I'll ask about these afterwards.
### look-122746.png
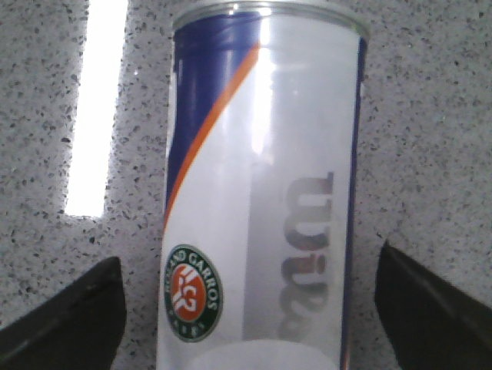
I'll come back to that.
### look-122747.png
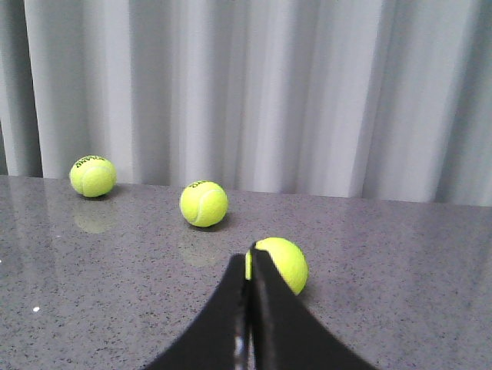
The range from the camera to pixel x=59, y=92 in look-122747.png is 647 mm.
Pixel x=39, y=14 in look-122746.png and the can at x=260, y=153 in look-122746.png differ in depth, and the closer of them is the can at x=260, y=153 in look-122746.png.
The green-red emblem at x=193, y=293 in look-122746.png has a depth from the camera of 100 mm.
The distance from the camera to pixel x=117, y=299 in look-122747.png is 388 mm.
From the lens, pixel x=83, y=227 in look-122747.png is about 524 mm away.
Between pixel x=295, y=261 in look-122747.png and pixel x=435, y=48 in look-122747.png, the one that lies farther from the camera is pixel x=435, y=48 in look-122747.png.
